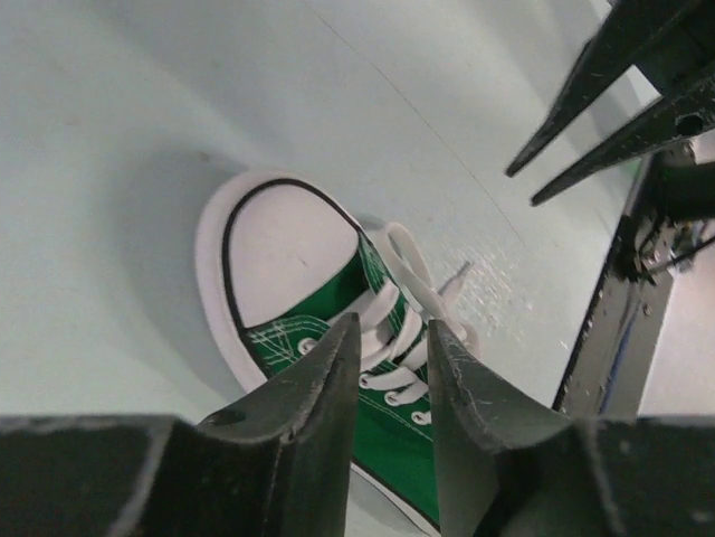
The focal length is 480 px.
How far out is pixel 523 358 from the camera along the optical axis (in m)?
0.367

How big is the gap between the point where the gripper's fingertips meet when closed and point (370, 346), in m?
0.076

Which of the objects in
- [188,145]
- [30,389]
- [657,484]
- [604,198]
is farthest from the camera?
[604,198]

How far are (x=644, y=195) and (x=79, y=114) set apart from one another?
0.496 metres

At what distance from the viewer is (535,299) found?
0.379 m

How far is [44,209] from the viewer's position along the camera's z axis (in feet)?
0.661

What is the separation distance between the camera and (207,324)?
0.235m

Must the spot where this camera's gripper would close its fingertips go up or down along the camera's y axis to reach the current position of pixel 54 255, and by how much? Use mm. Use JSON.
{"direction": "up", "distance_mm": 23}

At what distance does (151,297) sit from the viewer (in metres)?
0.222

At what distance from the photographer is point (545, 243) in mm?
390

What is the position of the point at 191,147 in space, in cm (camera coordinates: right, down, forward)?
(-7.8, -5.8, 23.5)

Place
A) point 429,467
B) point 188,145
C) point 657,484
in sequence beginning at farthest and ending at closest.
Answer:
point 429,467, point 188,145, point 657,484

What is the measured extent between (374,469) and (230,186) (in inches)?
6.25

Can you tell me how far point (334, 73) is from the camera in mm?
282

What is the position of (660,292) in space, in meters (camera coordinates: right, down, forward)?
(0.334, 0.026, 0.499)

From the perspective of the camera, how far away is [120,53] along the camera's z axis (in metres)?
0.219

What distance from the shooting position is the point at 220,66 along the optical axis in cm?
24.4

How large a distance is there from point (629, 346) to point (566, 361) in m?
0.104

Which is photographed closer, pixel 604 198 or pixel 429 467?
pixel 429 467

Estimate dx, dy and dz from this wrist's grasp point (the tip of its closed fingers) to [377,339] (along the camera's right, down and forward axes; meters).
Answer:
(-0.001, 0.015, 0.076)

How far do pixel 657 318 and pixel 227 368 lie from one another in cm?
46.3

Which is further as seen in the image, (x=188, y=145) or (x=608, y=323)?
(x=608, y=323)

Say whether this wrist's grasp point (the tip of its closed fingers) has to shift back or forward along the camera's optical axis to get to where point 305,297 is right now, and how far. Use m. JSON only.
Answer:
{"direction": "forward", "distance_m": 0.069}

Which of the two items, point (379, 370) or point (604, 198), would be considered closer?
point (379, 370)

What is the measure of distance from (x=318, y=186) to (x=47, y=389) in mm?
156

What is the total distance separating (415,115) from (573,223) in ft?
0.636

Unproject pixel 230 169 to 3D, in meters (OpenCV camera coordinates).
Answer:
(-0.062, -0.049, 0.245)
